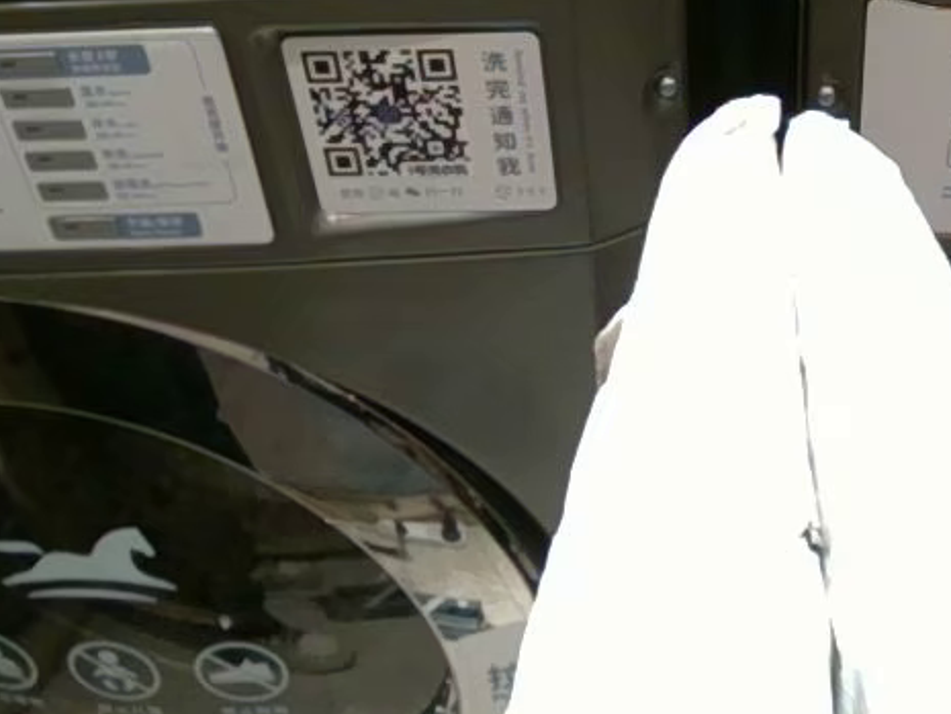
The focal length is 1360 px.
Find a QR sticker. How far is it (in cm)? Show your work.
Pixel: (422, 105)
Opposite edges: (303, 127), (546, 121)
Apparent span = √((546 − 303)² + (127 − 121)²) = 243 px
Actual span ≈ 10.0 cm
Distance from the camera = focal length × actual span ÷ apparent span = 1360 × 10.0 ÷ 243 = 56.0 cm
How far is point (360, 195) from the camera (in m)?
0.58
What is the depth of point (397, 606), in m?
0.76
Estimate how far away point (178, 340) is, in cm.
63.7
